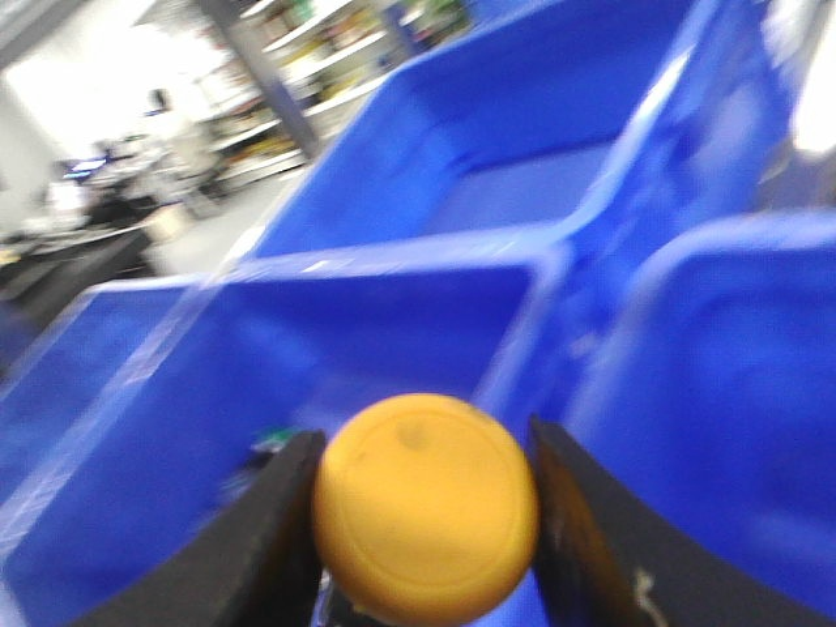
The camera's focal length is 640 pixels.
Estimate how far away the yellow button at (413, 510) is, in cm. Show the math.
Physical size ≈ 3.5 cm
Edges: (314, 510), (537, 510)
Size in the image = 537 - 314 = 223 px
Distance = focal length · physical size / size in the image = 640 · 3.5 / 223 = 10.0 cm
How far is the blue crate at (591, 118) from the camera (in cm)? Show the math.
Physical size ≈ 44.2 cm
Edges: (348, 128), (785, 127)
Size in the image = √((785 - 348)² + (128 - 127)²) = 437 px
Distance = focal length · physical size / size in the image = 640 · 44.2 / 437 = 64.7 cm
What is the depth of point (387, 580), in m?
0.09
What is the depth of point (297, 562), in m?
0.09
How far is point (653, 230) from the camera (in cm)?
38.7
